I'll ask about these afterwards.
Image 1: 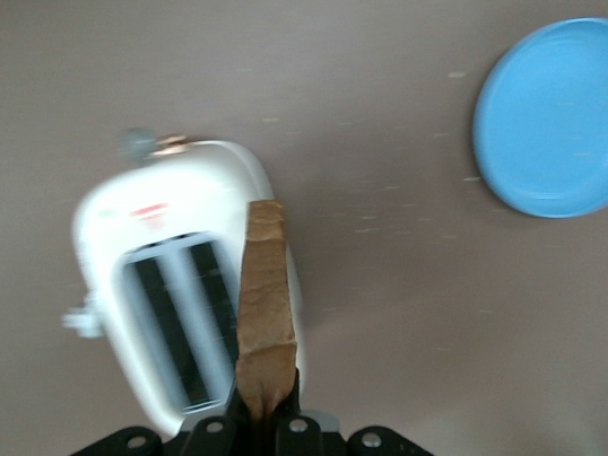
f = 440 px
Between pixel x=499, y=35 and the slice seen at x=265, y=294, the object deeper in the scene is pixel x=499, y=35.
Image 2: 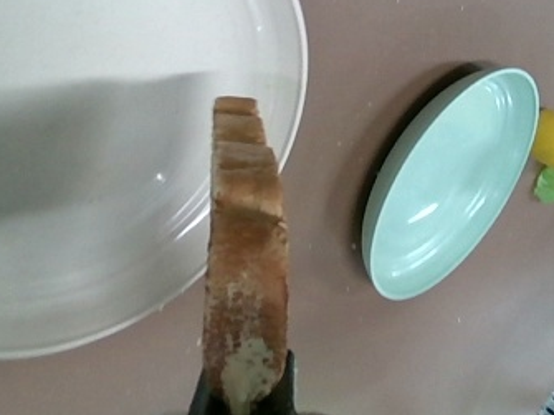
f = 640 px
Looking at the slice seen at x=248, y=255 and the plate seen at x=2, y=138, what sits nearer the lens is the slice.
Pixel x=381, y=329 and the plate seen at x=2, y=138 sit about 43.9 centimeters from each other.
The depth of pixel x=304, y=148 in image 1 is 45.6 centimeters.
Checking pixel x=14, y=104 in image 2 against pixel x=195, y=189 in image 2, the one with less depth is pixel x=14, y=104 in image 2.
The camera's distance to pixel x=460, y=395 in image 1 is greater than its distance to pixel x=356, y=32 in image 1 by 11.9 centimeters.
